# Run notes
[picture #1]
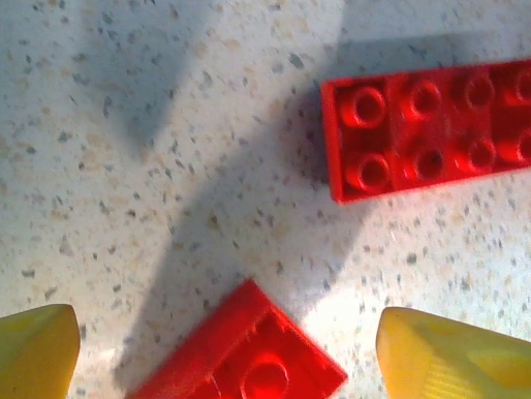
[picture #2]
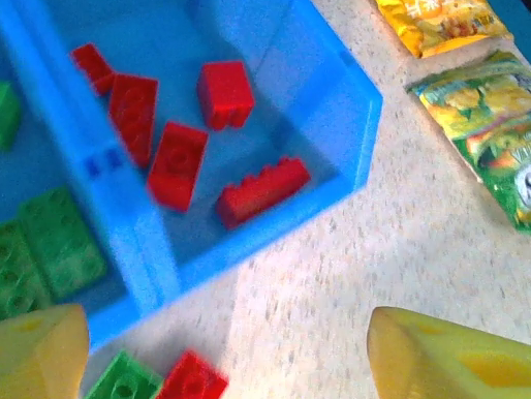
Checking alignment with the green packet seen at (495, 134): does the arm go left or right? right
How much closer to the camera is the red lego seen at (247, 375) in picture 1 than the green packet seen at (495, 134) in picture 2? 238 mm
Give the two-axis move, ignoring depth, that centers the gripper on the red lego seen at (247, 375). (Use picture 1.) right by 6 mm, down by 21 mm
